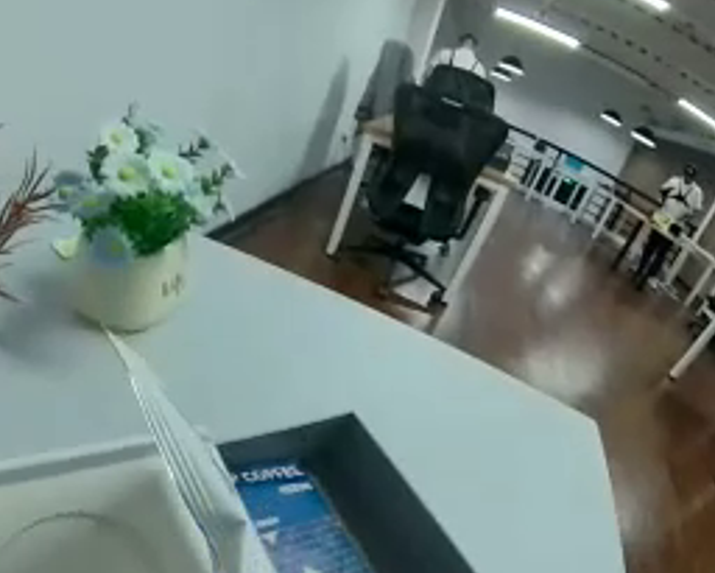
What distance separates point <146, 51> from the camera? Use cm. Roughly is fine.
112 centimeters.
From this vantage point, how far off is point <219, 375>? Use cm. Roughly is fine.
35 centimeters.
Tell me if point <157, 65> is nearer to the camera than 70 centimeters.
Nope.
how far is point <219, 375> from point <554, 74> in real life
Use cm. Roughly is fine.
561 centimeters.
What's the 3D distance point <247, 29> to point <157, 65>? Use cm. Roughly is fine.
56 centimeters.
Let me know the depth of point <554, 74>. Use cm. Roughly is fine.
476 centimeters.
Where along the depth axis is point <247, 29>, counting from the camera? Use cm. Roughly is fine.
160 centimeters.
distance from camera to point <277, 62>? Use cm. Roughly is fine.
198 centimeters.
